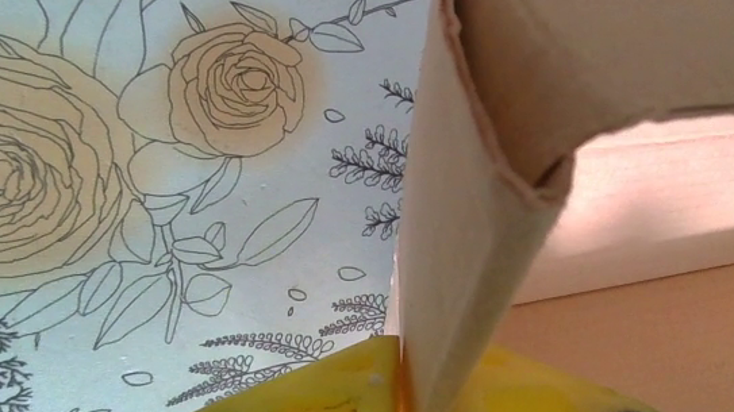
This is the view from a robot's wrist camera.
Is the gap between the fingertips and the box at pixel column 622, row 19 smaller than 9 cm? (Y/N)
Y
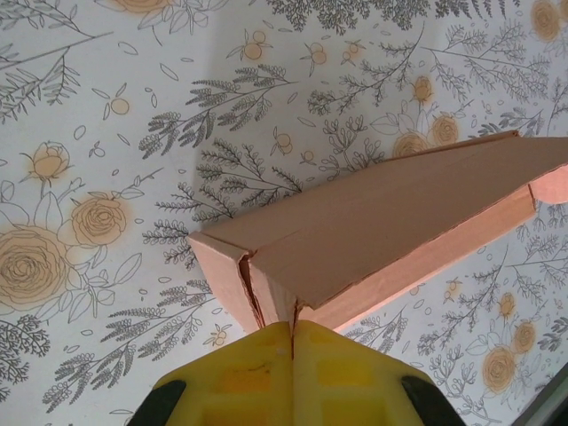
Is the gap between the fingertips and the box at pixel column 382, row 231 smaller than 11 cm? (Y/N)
Y
